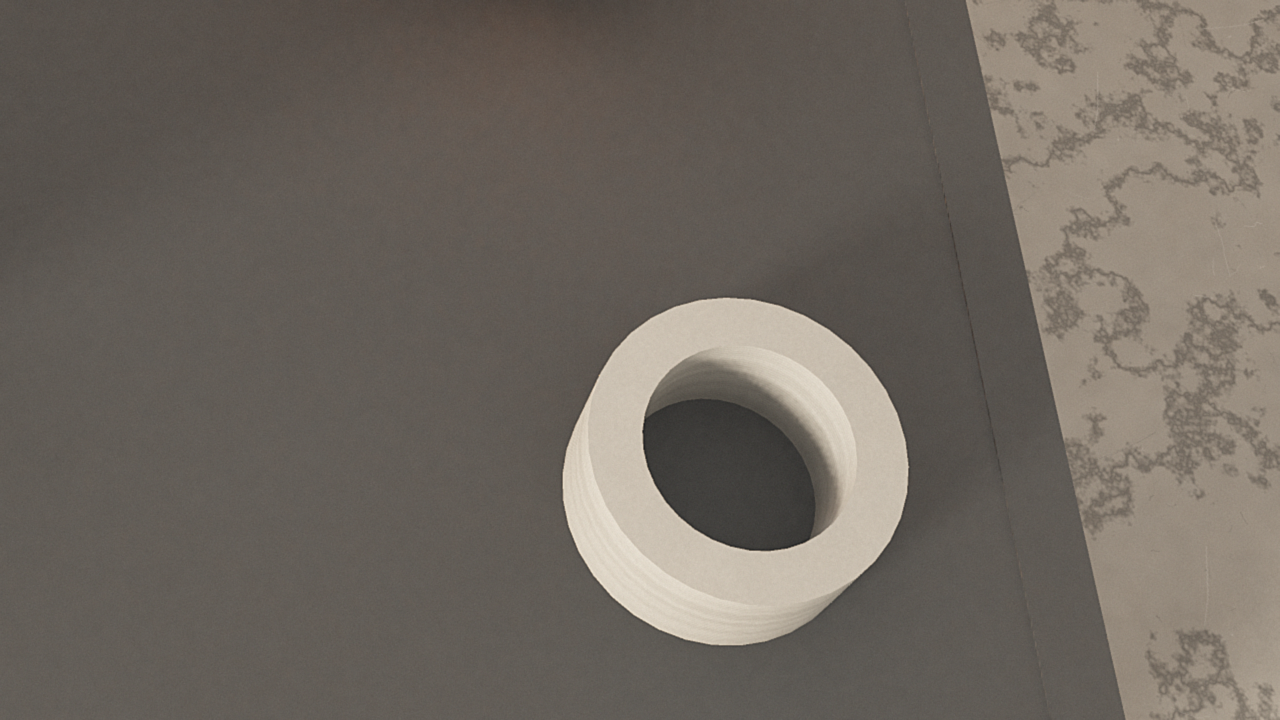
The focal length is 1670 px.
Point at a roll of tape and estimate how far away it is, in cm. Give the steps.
Pixel: (784, 391)
Edges: (608, 591), (851, 348)
Size in pixels = sqrt((851 - 608)^2 + (591 - 348)^2) = 344 px
Real size ≈ 5.1 cm
Distance = focal length * real size / size in pixels = 1670 * 5.1 / 344 = 24.8 cm
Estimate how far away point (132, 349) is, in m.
0.24
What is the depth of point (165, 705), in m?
0.22
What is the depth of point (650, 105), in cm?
28.4
